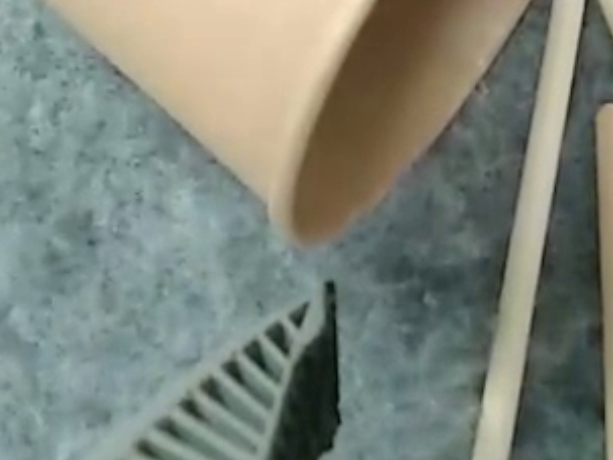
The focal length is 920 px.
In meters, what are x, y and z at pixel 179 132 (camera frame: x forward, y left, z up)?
(0.160, 0.022, 0.017)

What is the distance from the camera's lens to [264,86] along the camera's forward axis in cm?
9.3

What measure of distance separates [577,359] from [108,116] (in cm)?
8.9

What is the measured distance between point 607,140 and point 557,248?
20 millimetres

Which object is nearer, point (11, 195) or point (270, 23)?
point (270, 23)

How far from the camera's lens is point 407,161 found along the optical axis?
14.3cm

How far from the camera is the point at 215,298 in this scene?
0.518 feet

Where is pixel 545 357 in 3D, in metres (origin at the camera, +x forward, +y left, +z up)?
(0.150, -0.039, -0.021)

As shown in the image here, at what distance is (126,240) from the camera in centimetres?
15.9

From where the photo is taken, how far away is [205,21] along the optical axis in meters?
0.10

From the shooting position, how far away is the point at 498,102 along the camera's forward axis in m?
0.15

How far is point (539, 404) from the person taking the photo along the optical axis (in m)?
0.15

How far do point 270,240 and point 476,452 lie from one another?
48mm

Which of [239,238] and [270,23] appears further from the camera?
[239,238]

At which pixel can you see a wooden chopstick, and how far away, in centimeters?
(537, 236), 14.6 centimeters

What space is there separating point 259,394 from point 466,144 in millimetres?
63

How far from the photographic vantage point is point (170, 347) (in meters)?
0.16

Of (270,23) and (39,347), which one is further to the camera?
(39,347)
